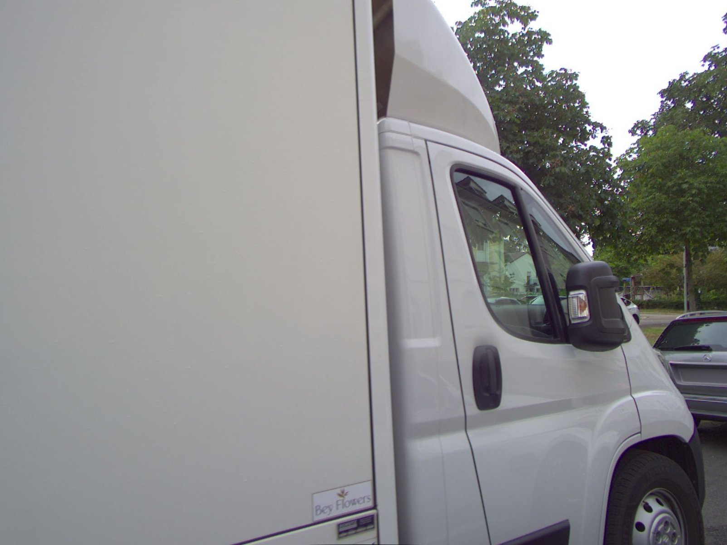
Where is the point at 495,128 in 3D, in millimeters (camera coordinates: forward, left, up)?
(1981, -583, 613)

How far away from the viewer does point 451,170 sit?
1.66 metres

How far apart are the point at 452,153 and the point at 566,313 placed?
0.80m

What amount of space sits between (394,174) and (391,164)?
1.5 inches

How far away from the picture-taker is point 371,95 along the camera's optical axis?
1.54m

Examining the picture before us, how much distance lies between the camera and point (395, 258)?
1.41m

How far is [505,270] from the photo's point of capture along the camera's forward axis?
1.65 meters

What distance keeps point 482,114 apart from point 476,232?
680mm

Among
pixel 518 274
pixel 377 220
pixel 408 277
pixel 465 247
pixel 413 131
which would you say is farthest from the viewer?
pixel 518 274

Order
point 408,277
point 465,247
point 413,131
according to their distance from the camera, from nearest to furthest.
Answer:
point 408,277
point 413,131
point 465,247

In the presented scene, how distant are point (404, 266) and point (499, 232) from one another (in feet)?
1.32

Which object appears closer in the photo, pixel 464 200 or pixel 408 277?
pixel 408 277

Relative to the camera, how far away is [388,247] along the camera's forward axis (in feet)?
4.71

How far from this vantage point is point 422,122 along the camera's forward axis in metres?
1.74

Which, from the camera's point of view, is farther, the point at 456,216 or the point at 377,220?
the point at 456,216

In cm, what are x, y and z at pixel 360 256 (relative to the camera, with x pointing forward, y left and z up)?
(120, 1, 4)

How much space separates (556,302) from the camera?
179cm

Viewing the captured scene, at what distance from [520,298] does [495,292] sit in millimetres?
562

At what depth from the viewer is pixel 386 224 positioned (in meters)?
1.45

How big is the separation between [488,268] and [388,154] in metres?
0.56

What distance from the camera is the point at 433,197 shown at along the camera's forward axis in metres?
1.69

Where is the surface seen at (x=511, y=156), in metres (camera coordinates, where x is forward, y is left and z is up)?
(1.96, -0.65, 0.49)

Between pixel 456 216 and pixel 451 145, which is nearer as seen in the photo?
pixel 456 216
